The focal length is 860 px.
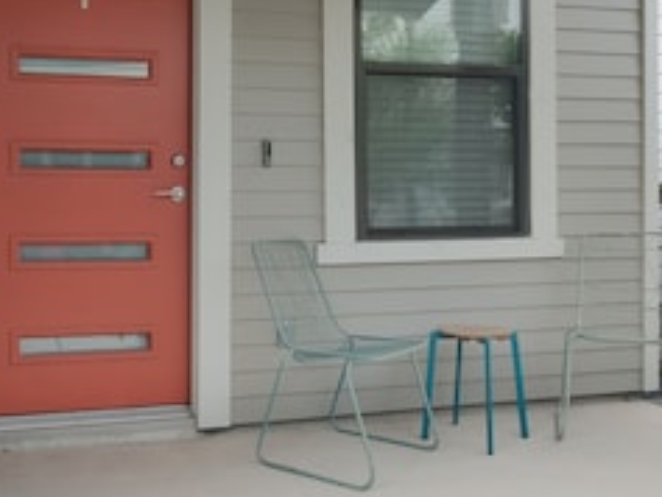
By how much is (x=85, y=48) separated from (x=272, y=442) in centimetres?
155

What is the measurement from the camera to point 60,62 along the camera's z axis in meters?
2.92

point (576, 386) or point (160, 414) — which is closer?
point (160, 414)

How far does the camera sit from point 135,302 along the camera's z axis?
307 centimetres

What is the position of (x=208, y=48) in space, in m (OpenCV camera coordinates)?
(-0.46, -0.73, 3.07)

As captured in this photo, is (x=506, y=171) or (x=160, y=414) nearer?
(x=160, y=414)

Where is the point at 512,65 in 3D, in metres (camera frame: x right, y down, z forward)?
(0.73, -0.76, 3.69)

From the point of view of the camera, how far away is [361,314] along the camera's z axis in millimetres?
3397

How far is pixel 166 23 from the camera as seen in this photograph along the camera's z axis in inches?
121

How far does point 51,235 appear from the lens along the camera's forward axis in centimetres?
293

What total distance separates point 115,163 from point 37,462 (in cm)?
107

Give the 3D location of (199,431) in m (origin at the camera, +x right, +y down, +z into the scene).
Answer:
(-0.49, 0.67, 3.10)

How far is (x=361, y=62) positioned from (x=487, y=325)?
1170 mm

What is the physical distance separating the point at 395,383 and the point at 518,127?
1.19m

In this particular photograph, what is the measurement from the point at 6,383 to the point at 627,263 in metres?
2.62

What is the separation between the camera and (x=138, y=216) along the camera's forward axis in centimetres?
305

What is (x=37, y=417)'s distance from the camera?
2.92m

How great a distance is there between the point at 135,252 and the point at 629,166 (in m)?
2.19

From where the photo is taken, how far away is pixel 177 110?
3.10 m

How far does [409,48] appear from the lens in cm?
348
